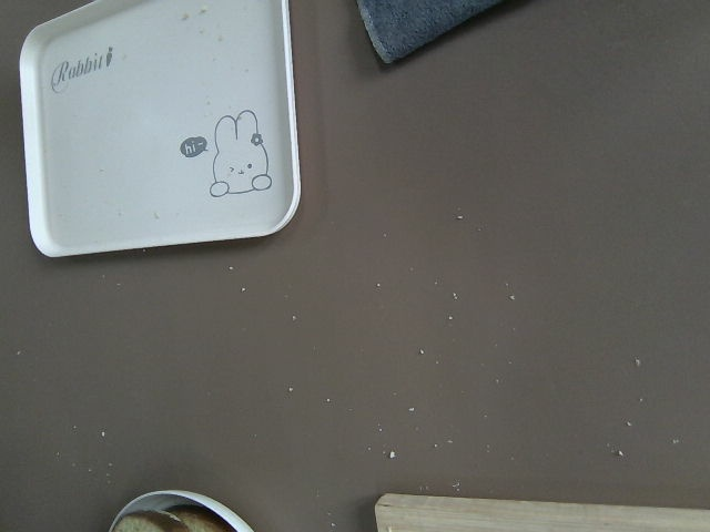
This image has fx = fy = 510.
Q1. Is the spot at pixel (241, 247) nearer to the camera than the spot at pixel (397, 290), or the other way round?
A1. spot at pixel (397, 290)

Q2. How much more distant than the spot at pixel (519, 236) is the spot at pixel (242, 249)? (Unit: centimeters) Leave out the unit.
A2. 9.3

Q3. Is it the spot at pixel (653, 293) or the spot at pixel (153, 468) that's closer to the camera?
A3. spot at pixel (653, 293)

Q4. Estimate the camera's range to the spot at pixel (634, 58). (Unit: centimeters) Leave out the unit.
A4. 28.4

